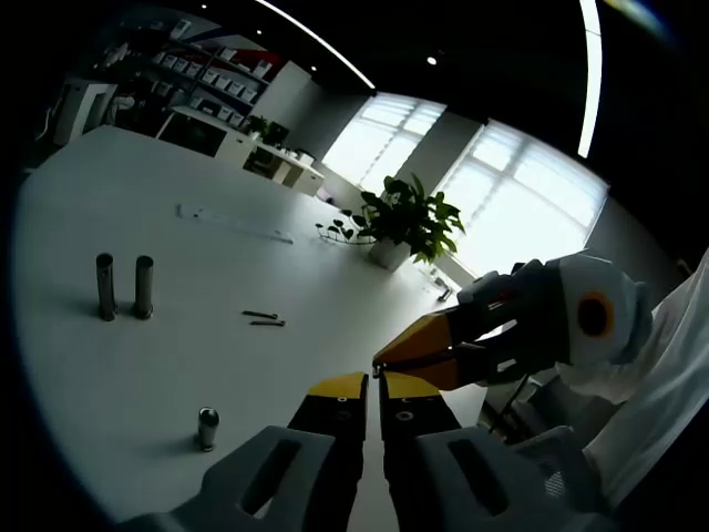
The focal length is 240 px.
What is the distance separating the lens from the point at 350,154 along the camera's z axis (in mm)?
3638

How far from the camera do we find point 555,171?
1841 mm

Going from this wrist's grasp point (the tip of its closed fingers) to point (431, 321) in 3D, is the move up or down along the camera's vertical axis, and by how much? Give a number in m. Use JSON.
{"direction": "up", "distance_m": 0.030}

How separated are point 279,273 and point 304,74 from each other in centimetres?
568.4

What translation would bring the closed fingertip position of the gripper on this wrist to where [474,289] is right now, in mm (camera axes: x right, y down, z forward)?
(61, -47, 20)

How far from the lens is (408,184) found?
0.81 m

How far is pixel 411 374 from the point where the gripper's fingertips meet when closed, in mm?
22

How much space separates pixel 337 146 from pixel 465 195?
260.6 centimetres

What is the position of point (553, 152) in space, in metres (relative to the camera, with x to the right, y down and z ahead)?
(2.106, -1.367, 1.818)

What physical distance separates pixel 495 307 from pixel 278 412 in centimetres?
21.3

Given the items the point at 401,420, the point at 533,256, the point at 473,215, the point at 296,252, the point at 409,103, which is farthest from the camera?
the point at 409,103

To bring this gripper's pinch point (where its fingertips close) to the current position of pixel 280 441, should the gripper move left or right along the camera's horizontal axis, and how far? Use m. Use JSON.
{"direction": "left", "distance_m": 0.029}

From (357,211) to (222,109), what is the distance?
369.9 cm

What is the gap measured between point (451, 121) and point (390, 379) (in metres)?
3.37

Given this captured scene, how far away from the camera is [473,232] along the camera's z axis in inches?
94.26

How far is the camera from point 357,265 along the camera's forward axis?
72.3 centimetres

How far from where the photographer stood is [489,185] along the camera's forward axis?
231.3 cm

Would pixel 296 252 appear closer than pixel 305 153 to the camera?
Yes

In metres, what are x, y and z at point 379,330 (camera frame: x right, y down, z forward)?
(0.019, 0.118, 0.460)

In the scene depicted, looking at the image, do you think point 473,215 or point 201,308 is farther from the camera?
point 473,215

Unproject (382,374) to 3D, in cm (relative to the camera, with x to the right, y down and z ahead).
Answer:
(0.7, 5.4, 11.6)

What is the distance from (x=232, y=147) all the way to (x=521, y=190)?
331.2 cm

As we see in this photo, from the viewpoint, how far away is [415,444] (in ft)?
0.17

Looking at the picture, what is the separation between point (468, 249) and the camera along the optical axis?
7.931 feet

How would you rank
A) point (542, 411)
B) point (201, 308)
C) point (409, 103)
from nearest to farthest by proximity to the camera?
point (201, 308) < point (542, 411) < point (409, 103)

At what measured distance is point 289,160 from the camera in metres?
2.94

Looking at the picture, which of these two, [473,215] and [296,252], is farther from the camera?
[473,215]
